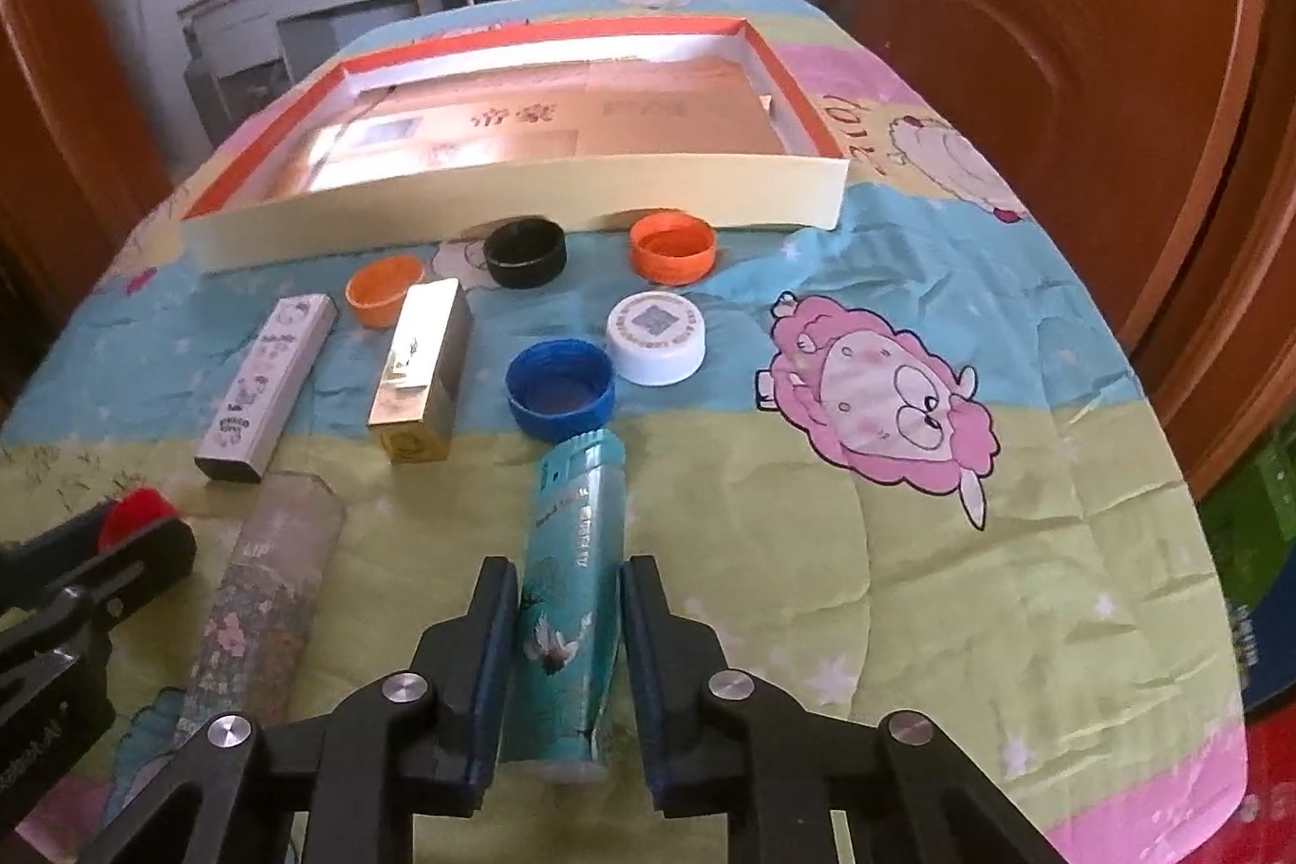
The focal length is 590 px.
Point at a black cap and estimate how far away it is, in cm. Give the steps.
Pixel: (528, 250)
Opposite edges: (487, 263), (565, 243)
Apparent size = sqrt((565 - 487)^2 + (263 - 243)^2) = 81 px
Actual size ≈ 3.0 cm
Distance = focal length * actual size / apparent size = 590 * 3.0 / 81 = 21.9 cm
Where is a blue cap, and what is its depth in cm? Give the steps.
Pixel: (560, 386)
Opposite edges: (509, 407), (612, 370)
Apparent size = sqrt((612 - 509)^2 + (407 - 370)^2) = 109 px
Actual size ≈ 3.0 cm
Distance = focal length * actual size / apparent size = 590 * 3.0 / 109 = 16.2 cm
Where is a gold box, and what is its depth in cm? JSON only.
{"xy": [412, 412], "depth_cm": 15.4}
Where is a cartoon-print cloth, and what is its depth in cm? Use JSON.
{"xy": [913, 485], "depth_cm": 14.3}
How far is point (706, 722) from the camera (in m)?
0.069
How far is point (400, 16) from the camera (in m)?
1.601
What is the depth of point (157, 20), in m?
1.657
